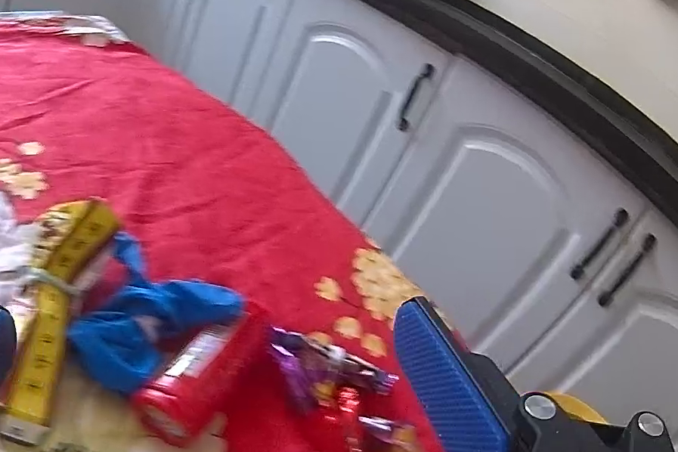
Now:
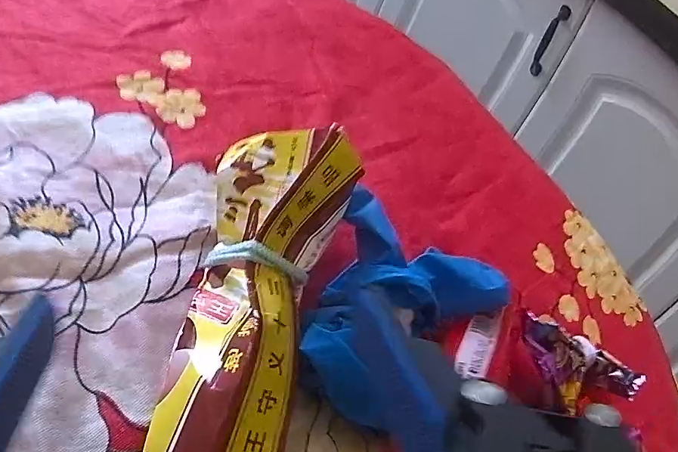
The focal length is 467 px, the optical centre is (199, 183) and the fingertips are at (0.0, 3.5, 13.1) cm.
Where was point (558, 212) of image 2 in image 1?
[349, 251]
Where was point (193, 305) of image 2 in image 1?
[12, 310]
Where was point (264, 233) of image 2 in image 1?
[49, 265]
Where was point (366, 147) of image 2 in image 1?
[167, 208]
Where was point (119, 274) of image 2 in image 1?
out of view
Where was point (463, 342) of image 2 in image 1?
[196, 341]
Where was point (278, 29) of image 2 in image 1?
[118, 118]
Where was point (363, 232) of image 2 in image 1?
[127, 267]
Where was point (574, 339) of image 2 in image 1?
[324, 346]
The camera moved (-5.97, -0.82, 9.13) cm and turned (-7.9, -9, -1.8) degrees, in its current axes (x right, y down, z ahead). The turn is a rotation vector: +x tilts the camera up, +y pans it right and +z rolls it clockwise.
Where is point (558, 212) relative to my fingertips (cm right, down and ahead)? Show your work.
Same point in image 1: (349, 251)
Lens distortion: too large to triangulate
Depth ≈ 22.8 cm
Right of the camera ≈ 22.5 cm
Down from the camera ≈ 1.8 cm
Offset = (right, down, depth) - fingertips = (22.5, 1.8, 22.8) - (0.0, 3.5, 13.1) = (22.5, -1.7, 9.7) cm
Between the fingers? no
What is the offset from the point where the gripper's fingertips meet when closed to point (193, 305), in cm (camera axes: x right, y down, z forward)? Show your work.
Same point in image 1: (12, 310)
Lens distortion: too large to triangulate
Depth ≈ 14.1 cm
Right of the camera = (x - centre x) · depth / focal length = (193 - 199) · 14.1 / 467 = -0.2 cm
Down from the camera = (y - centre y) · depth / focal length = (305 - 183) · 14.1 / 467 = 3.7 cm
Offset = (right, down, depth) - fingertips = (-0.2, 3.7, 14.1) - (0.0, 3.5, 13.1) = (-0.2, 0.2, 1.0) cm
Between the fingers? maybe
